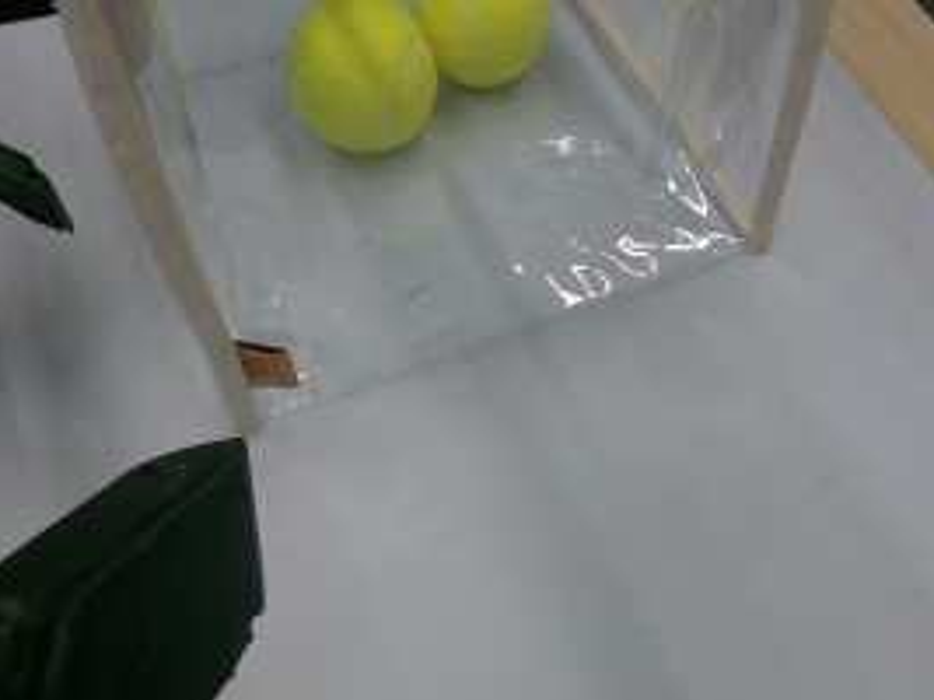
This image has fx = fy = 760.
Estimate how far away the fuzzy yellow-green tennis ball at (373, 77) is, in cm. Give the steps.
Actual span ≈ 6.3 cm
Endpoints: (288, 77), (435, 77)
Apparent span = 435 − 288 = 147 px
Depth = focal length × actual span / apparent span = 760 × 6.3 / 147 = 32.6 cm
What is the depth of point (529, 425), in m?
0.31
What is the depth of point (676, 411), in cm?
32.0
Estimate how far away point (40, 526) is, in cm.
28.5
